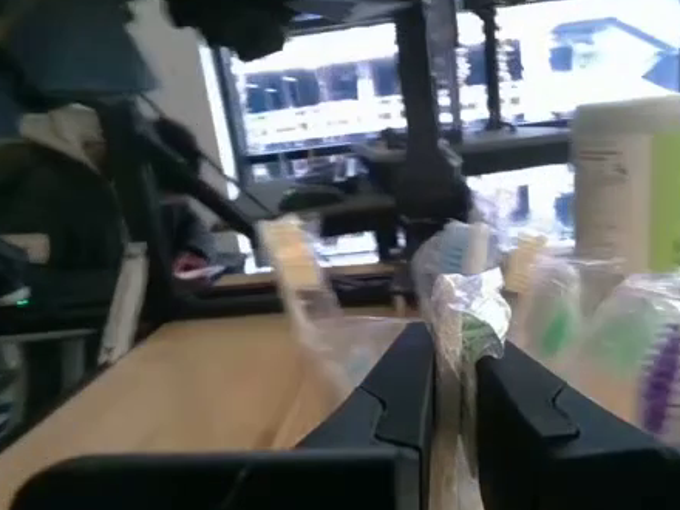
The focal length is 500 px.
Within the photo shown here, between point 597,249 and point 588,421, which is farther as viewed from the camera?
point 597,249

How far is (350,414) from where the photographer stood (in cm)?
6.6

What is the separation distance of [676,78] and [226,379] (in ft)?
11.254

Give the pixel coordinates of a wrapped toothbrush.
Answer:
(469,311)

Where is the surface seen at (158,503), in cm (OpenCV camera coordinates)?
(-1.3, 1.8, 3.7)

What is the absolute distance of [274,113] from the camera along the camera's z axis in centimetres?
329.2

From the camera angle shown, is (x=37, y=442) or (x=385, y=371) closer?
(x=385, y=371)

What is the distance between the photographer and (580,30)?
2.871 metres

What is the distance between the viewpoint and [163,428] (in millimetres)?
415

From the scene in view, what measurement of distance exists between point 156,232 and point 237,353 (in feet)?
0.668

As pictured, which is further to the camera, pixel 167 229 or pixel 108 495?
pixel 167 229

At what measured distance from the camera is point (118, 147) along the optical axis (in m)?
0.617

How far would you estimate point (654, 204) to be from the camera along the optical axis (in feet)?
1.374

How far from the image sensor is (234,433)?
0.392 m

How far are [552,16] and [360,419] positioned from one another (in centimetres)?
341.4

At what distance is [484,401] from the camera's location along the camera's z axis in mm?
78

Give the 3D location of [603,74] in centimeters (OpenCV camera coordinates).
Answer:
(163.6, -112.1, 291.3)

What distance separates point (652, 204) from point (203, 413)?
431 mm
